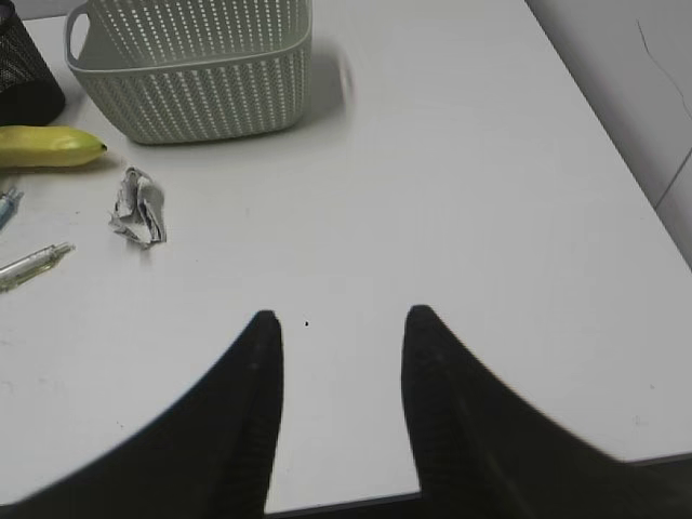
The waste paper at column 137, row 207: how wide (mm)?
41 millimeters.
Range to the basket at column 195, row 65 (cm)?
41.5 centimeters.
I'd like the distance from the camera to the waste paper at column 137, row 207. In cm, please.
43.2 centimeters.
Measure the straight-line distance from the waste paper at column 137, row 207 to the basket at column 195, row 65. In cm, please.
12.2 centimeters.
